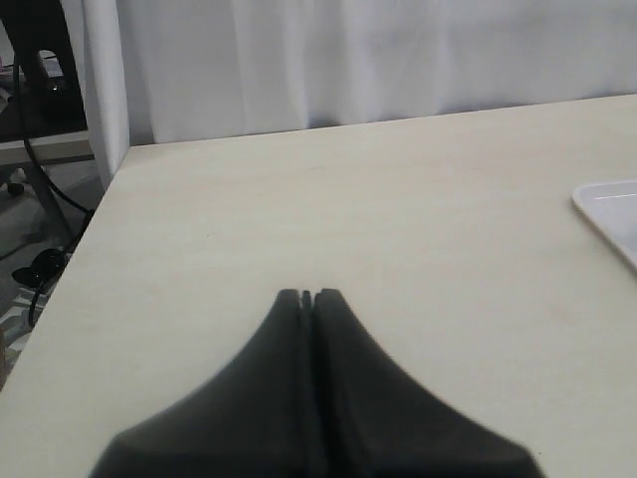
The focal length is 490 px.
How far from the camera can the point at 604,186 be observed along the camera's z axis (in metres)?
0.48

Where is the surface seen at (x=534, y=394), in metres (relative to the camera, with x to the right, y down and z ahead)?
(0.132, 0.108, 0.299)

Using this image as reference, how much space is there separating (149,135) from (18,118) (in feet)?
0.70

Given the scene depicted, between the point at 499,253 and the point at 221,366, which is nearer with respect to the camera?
the point at 221,366

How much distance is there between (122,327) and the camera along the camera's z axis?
36.9 cm

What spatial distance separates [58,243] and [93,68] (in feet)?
3.62

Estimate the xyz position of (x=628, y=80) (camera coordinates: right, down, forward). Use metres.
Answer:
(0.433, -0.189, 0.687)

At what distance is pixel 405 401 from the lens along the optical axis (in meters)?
0.07

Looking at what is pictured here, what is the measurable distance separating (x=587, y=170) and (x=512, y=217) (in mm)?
131

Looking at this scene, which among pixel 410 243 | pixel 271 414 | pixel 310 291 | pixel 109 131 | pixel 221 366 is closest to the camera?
pixel 271 414

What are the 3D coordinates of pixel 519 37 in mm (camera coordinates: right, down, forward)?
(258, -228, 630)

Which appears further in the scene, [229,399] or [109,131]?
[109,131]

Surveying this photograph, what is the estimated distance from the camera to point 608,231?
0.42m

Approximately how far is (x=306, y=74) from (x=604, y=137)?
1.185 feet

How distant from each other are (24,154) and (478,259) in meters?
0.59

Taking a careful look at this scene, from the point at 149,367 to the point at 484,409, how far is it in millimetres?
217

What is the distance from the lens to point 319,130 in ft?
2.11

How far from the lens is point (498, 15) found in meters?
0.61

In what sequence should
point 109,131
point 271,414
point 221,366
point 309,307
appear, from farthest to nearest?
point 109,131 > point 221,366 > point 309,307 > point 271,414

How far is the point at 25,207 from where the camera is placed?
68.39 inches

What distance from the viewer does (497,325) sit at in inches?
13.69

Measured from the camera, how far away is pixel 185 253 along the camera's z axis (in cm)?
44.0
